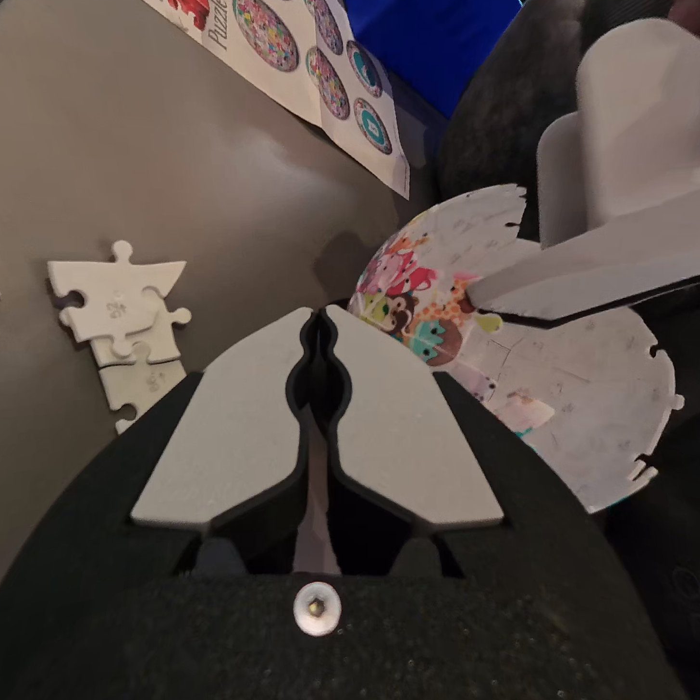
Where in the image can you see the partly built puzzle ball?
[561,402]

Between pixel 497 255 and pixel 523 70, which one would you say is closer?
pixel 497 255

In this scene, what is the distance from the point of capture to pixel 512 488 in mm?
71

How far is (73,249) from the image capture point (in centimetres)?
11.1

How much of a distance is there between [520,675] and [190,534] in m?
0.047

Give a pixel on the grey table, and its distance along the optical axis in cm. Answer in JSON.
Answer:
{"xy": [87, 128], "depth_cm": 12.2}

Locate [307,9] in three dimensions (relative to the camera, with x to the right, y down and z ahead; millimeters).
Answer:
(-29, -224, 246)

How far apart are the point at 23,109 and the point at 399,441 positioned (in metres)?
0.145

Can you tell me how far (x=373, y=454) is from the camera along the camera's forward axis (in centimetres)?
7.6

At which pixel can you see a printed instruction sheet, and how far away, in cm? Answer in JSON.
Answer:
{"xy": [261, 28], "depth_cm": 21.0}

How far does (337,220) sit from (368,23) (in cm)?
18.8

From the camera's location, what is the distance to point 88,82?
0.412 ft

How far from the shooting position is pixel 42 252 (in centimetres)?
10.5

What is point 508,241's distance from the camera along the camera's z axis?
15.7 cm

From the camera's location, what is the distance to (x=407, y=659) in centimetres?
4.6

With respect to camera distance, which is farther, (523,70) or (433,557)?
(523,70)

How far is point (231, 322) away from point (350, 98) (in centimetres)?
21.2

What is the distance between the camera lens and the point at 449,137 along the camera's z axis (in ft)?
1.063

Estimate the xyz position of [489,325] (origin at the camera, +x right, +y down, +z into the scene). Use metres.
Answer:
(0.038, -0.007, 0.109)
